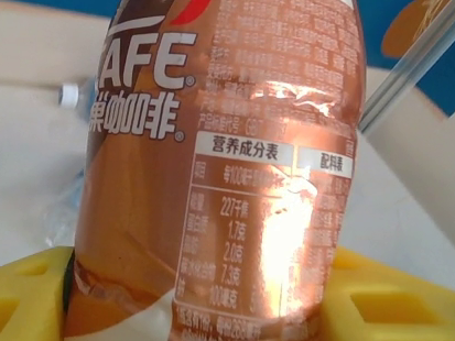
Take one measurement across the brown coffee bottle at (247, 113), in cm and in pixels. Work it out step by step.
Physical size ~ 4.8 cm
Endpoints: (95, 94), (355, 128)
Size in pixels = sqrt((355 - 95)**2 + (128 - 94)**2) = 262 px
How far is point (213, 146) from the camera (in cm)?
6.7
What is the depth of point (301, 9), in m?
0.074
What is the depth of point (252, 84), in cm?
6.8
